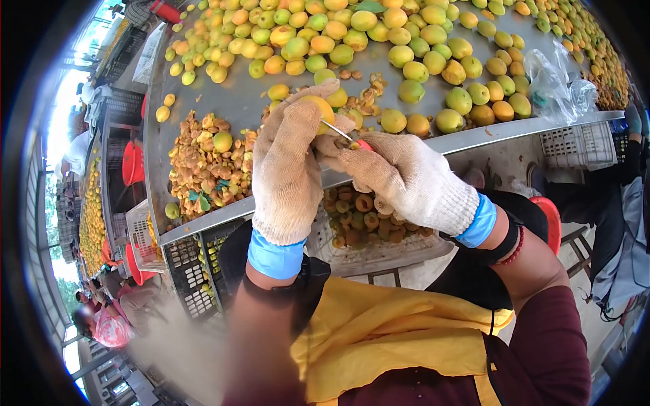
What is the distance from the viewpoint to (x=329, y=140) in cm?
19.7

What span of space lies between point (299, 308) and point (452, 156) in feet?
2.325

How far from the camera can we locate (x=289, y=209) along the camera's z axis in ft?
0.575

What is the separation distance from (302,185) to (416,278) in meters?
0.714

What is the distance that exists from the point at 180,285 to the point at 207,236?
0.395 m

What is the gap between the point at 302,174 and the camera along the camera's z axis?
0.556ft

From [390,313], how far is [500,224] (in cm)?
22.0

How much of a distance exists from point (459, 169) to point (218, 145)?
75.2 centimetres

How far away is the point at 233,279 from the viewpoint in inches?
11.08

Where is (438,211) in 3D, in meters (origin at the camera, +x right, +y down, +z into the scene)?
(0.085, 0.004, 0.174)

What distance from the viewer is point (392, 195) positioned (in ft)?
0.576

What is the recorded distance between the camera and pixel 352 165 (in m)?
0.168

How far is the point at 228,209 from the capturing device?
33.6cm

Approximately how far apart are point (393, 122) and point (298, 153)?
19.0cm

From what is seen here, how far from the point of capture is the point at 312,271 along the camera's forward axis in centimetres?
25.7

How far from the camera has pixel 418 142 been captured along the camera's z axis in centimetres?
17.9

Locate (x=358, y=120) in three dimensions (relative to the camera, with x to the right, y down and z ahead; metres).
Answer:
(0.025, -0.142, 0.321)

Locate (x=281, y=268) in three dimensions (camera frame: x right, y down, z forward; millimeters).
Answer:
(-66, 65, 209)
